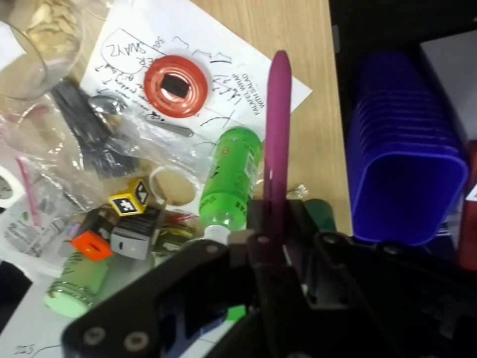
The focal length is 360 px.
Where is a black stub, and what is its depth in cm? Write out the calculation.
Location: (172, 83)
Endpoints: (162, 79), (187, 91)
Apparent size = √((187 - 162)² + (91 - 79)²) = 28 px
Physical size ≈ 4.1 cm
Depth = focal length · physical size / apparent size = 360 · 4.1 / 28 = 52.7 cm
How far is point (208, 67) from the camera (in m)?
0.516
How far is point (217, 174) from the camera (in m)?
0.490
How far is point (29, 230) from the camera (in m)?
0.725
